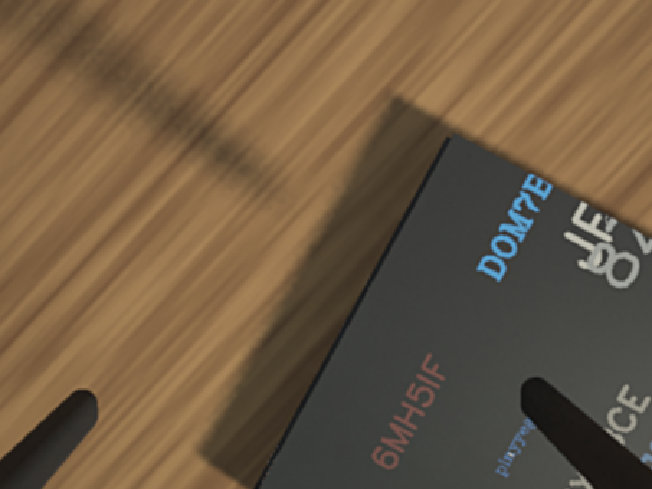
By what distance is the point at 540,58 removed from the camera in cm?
19.0

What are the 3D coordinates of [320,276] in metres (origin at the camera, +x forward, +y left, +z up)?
(0.195, 0.002, -0.010)

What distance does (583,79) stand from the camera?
191 millimetres

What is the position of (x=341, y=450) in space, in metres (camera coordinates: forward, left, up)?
(0.188, -0.005, -0.063)

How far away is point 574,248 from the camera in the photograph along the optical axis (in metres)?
0.184

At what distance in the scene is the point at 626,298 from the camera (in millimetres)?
186

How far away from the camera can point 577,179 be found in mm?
194

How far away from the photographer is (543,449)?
0.622 feet

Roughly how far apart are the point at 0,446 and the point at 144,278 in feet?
0.242

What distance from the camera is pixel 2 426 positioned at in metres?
0.197

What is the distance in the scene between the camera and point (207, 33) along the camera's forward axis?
188 mm

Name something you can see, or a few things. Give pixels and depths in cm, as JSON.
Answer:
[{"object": "book", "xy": [461, 357], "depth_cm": 18.7}]

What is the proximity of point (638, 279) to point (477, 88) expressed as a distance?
0.249 feet
